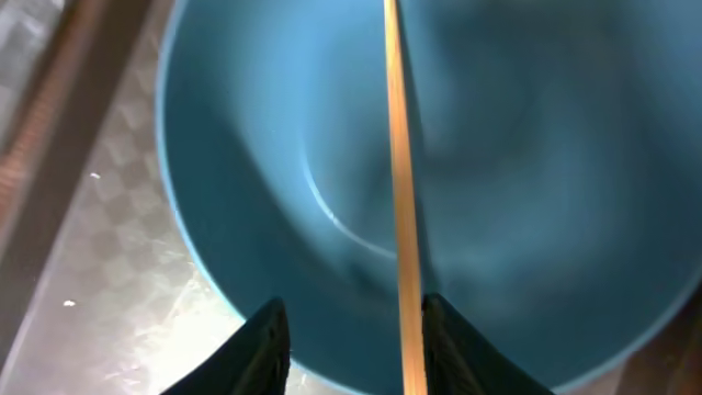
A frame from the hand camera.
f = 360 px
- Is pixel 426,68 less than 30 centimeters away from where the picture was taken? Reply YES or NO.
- YES.
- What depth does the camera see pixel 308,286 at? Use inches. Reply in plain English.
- Pixel 308,286 appears at a camera distance of 5.9 inches.
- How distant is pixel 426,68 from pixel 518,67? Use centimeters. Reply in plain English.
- The straight-line distance between pixel 518,67 and pixel 426,68 is 4.3 centimeters.
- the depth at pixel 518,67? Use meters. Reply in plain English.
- In this image, the depth of pixel 518,67 is roughly 0.164 meters.
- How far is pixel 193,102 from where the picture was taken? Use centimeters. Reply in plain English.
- Along the camera's viewing axis, pixel 193,102 is 12.6 centimeters out.
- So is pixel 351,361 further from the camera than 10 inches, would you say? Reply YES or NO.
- NO.
